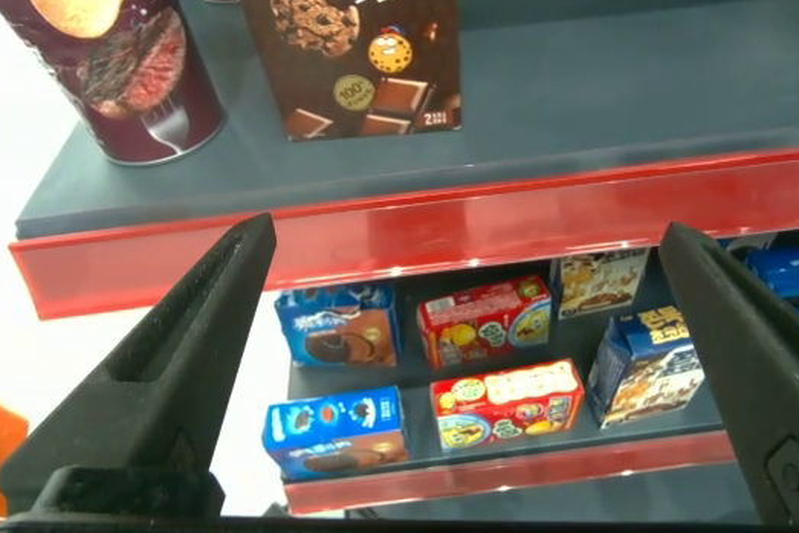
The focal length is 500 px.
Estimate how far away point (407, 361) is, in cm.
59.9
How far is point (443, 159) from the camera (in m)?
0.239
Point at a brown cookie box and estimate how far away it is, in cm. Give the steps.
Pixel: (355, 90)
Endpoints: (263, 62), (458, 58)
Apparent span = sqrt((458 - 263)**2 + (62 - 58)**2) = 195 px
Real span ~ 8.6 cm
Depth = focal length * real span / apparent span = 500 * 8.6 / 195 = 22.1 cm
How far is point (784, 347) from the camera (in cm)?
8.5
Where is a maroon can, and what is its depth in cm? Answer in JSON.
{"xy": [103, 29], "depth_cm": 20.2}
